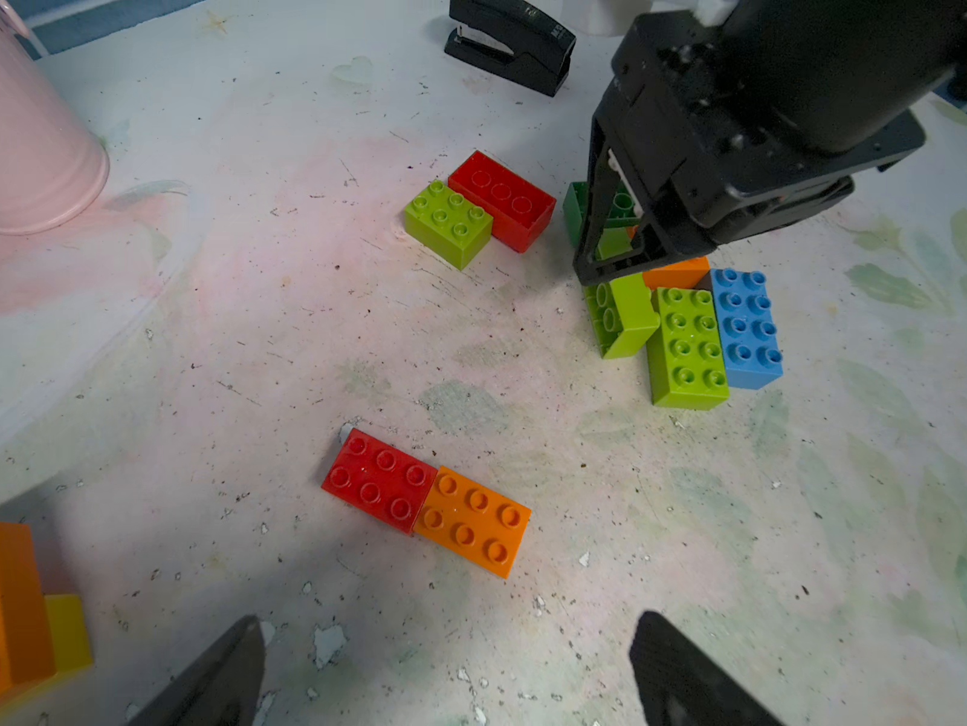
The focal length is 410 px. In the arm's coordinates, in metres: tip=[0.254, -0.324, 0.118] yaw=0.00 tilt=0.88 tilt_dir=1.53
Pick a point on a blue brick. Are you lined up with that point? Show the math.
Blue brick: at (748, 326)
Going straight down, the gripper lands at: (438, 598)
Offset right in the picture ≈ 0.170 m
Offset up in the picture ≈ 0.127 m
Picture right, in the arm's axes = (cos(yaw), sin(yaw)) = (cos(0.00), sin(0.00)) = (1.000, 0.000)
Picture up, in the arm's axes = (-sin(yaw), cos(yaw)) = (0.000, 1.000)
Move = offset right · picture right + offset up · picture up = 0.170 · (1.000, 0.000) + 0.127 · (0.000, 1.000) = (0.170, 0.127) m
New position = tip + move = (0.254, -0.324) + (0.170, 0.127) = (0.424, -0.197) m
Distance to move = √(0.170² + 0.127²) = 0.212 m
Lined up (within 0.02 m)? 0.212 ≥ 0.02, so no
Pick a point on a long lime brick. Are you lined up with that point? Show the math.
Long lime brick: at (688, 345)
Going straight down, the gripper lands at: (438, 598)
Offset right in the picture ≈ 0.131 m
Offset up in the picture ≈ 0.113 m
Picture right, in the arm's axes = (cos(yaw), sin(yaw)) = (cos(0.00), sin(0.00)) = (1.000, 0.000)
Picture up, in the arm's axes = (-sin(yaw), cos(yaw)) = (0.000, 1.000)
Move = offset right · picture right + offset up · picture up = 0.131 · (1.000, 0.000) + 0.113 · (0.000, 1.000) = (0.131, 0.113) m
New position = tip + move = (0.254, -0.324) + (0.131, 0.113) = (0.385, -0.211) m
Distance to move = √(0.131² + 0.113²) = 0.173 m
Lined up (within 0.02 m)? 0.173 ≥ 0.02, so no
